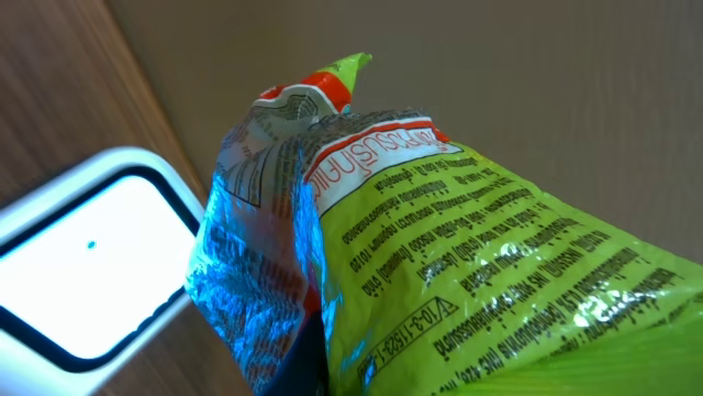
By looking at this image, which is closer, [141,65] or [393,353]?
[393,353]

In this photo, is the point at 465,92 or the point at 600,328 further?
the point at 465,92

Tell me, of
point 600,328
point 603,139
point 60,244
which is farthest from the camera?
point 603,139

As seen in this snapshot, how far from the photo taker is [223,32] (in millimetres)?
229

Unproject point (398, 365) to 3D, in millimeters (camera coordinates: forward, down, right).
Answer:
(60, 29, 8)

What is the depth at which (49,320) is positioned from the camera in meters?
0.15

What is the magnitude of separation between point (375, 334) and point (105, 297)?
0.522 ft

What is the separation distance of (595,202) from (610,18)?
0.10 meters

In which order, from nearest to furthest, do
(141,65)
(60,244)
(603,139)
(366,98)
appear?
(60,244) → (603,139) → (366,98) → (141,65)

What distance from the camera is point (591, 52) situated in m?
0.17

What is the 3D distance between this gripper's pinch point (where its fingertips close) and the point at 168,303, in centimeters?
13.6

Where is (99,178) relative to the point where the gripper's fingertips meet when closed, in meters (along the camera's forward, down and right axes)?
(0.066, -0.043, -0.113)

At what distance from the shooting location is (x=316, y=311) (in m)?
0.09

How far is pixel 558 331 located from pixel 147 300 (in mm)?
186

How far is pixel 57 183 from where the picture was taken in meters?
0.15

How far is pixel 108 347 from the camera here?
0.17 metres

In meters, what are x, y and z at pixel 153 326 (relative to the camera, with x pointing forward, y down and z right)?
(0.184, 0.067, -0.102)

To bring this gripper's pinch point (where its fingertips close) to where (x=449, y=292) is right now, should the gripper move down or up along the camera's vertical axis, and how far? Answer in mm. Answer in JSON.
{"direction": "up", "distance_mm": 18}

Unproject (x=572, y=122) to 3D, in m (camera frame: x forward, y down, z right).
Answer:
(0.182, -0.038, 0.116)

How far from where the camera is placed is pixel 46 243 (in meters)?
0.15

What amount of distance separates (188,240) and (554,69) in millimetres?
209

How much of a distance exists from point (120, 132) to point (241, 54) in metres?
0.11

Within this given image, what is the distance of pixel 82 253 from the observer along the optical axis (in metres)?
0.16

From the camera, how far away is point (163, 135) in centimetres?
28.5

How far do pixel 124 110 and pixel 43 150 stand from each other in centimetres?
6.1

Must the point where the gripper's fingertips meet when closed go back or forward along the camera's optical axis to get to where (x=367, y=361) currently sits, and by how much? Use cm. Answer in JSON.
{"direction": "back", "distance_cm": 3.1}

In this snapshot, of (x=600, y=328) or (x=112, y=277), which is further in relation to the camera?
(x=112, y=277)
